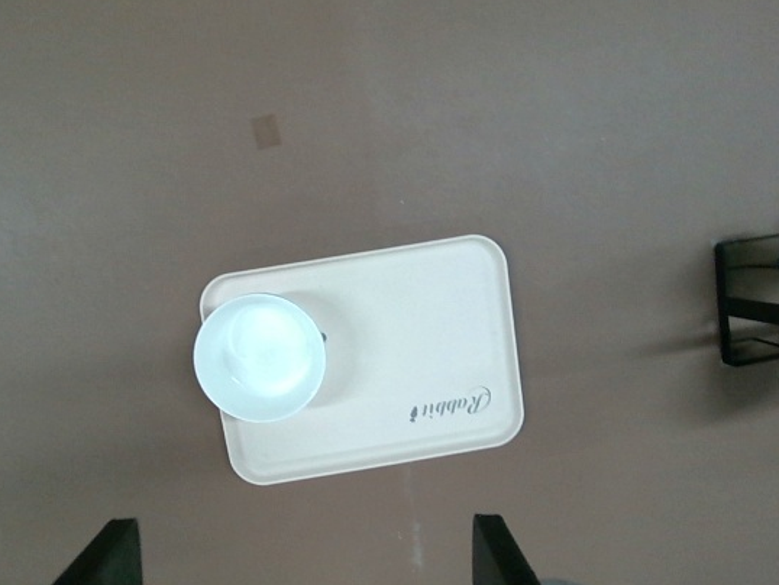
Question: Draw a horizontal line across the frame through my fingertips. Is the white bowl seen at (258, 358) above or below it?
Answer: The white bowl seen at (258, 358) appears above the fingertips in the frame.

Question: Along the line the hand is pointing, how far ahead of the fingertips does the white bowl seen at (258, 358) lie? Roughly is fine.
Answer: It's 39 centimeters.

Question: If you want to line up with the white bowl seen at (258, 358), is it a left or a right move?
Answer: left

